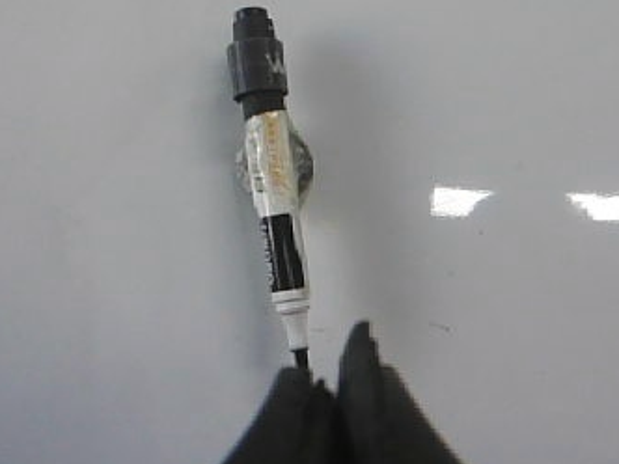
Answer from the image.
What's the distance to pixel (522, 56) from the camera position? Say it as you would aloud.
Thirty-six centimetres

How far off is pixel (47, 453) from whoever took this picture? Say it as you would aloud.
Thirty-six centimetres

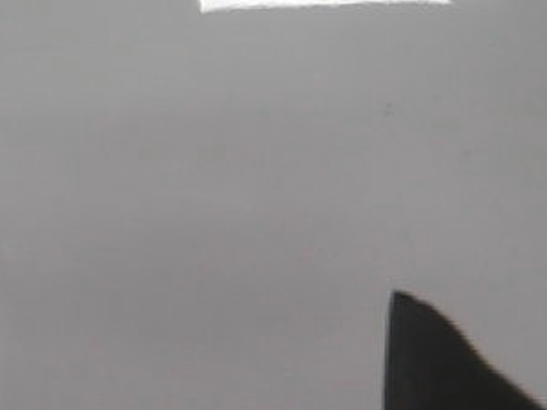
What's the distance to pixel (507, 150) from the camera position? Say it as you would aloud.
Thirty-nine centimetres

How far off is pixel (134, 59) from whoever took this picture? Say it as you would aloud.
Thirty-eight centimetres

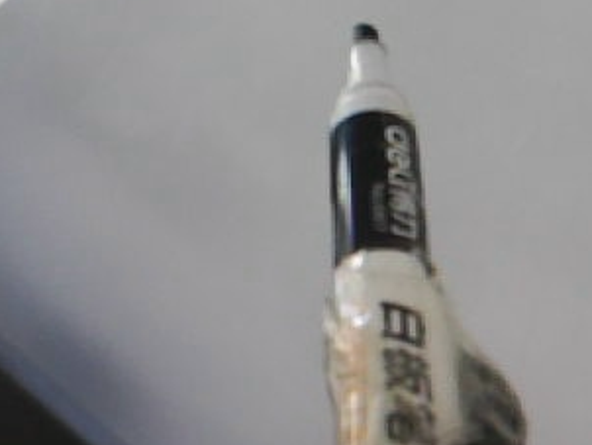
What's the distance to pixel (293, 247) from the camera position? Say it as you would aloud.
Forty-six centimetres

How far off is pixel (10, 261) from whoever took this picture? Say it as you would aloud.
Sixty-five centimetres

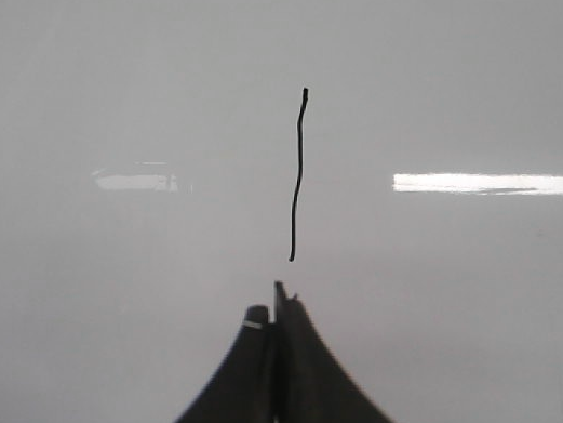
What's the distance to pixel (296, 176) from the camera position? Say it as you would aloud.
Forty-two centimetres

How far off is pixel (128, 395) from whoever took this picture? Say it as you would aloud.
Forty-five centimetres

